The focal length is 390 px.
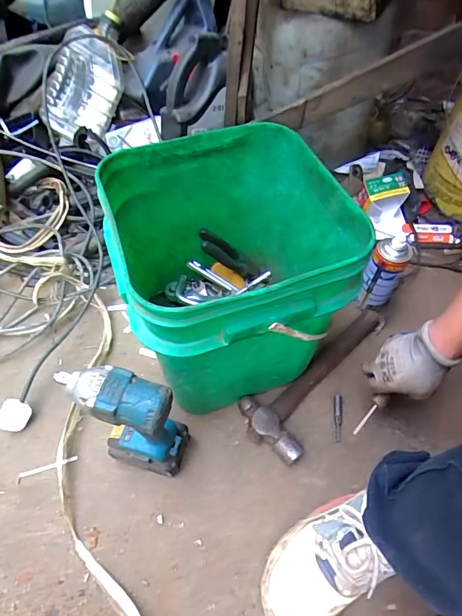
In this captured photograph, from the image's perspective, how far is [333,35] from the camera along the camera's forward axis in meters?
0.582

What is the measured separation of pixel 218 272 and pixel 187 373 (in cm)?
27.9

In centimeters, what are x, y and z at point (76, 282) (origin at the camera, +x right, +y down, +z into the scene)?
(-31.1, -5.1, 78.9)

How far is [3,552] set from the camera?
569mm

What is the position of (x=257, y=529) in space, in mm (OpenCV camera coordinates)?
(41, 343, 608)

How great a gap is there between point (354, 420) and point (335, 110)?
0.518m

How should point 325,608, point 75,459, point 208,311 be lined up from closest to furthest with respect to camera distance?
1. point 208,311
2. point 325,608
3. point 75,459

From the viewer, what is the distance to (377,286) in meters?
0.734

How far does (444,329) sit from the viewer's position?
505 mm

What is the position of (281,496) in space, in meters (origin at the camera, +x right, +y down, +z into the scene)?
(0.082, 0.304, 0.632)

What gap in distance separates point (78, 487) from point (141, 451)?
0.135 m

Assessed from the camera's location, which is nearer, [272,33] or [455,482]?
[455,482]

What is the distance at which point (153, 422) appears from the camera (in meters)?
0.453

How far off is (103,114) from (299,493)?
84.8 centimetres

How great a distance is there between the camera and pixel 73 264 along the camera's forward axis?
2.788 ft

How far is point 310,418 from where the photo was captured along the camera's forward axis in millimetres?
704

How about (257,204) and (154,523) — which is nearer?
(154,523)

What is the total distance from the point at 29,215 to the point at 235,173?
466 mm

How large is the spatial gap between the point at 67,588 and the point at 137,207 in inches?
22.56

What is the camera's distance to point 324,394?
72.3 centimetres

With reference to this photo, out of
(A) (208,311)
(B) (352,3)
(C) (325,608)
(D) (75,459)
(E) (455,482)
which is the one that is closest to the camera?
(E) (455,482)

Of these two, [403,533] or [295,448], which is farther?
[295,448]

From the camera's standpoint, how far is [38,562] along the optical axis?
56.8 centimetres
